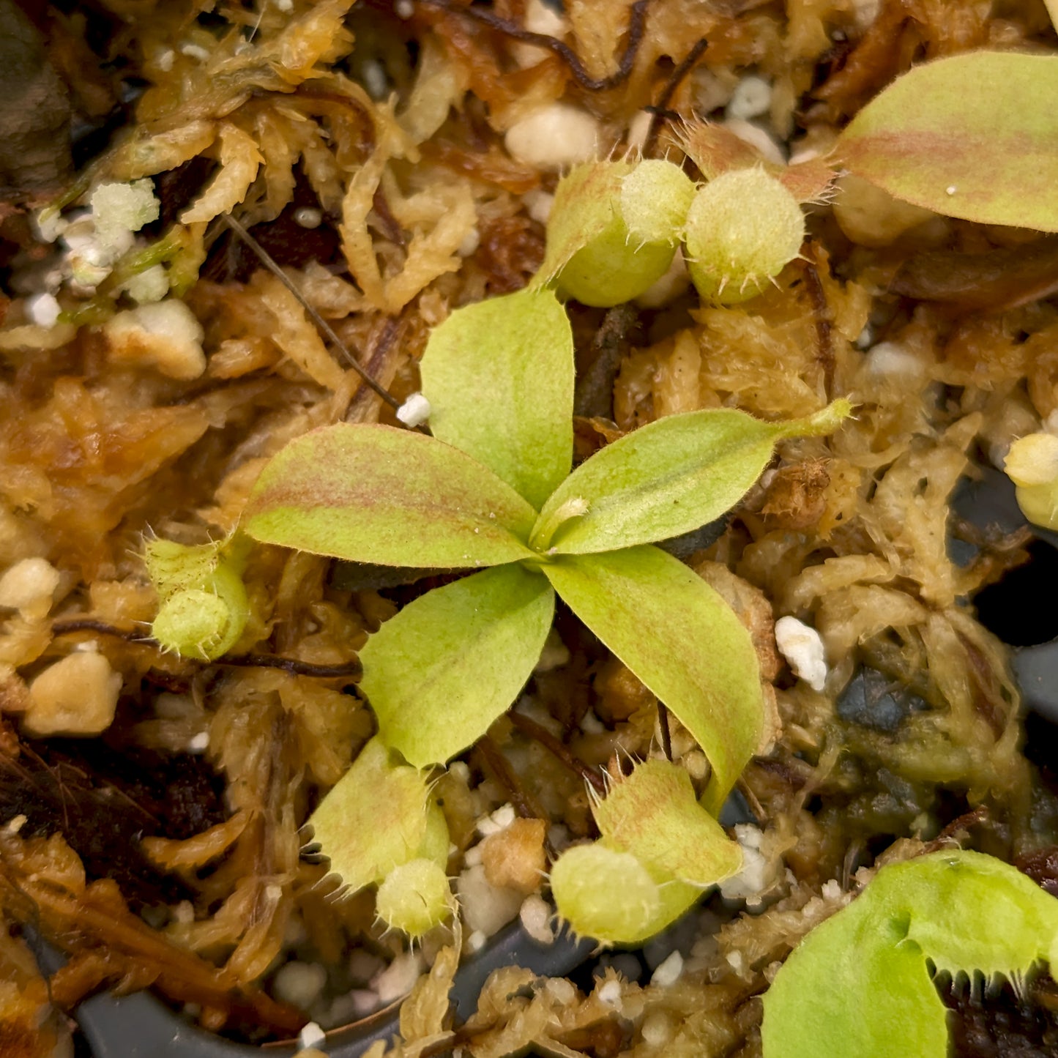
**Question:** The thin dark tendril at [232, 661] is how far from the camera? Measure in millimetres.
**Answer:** about 78 millimetres

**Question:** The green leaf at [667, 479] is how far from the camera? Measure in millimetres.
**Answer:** about 74 millimetres

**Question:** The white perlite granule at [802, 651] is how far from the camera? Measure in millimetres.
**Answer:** about 78 millimetres

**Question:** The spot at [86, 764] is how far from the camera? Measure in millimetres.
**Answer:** about 78 millimetres

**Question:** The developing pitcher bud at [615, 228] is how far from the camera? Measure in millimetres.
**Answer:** about 76 millimetres

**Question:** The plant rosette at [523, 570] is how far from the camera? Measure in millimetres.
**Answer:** about 77 millimetres

